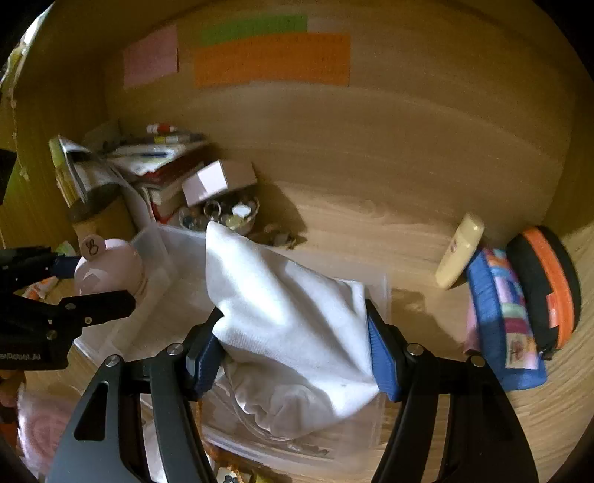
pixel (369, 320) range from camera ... 10 cm
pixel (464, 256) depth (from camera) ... 21 cm
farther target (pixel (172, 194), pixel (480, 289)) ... pixel (172, 194)
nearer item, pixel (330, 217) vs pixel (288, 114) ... pixel (288, 114)
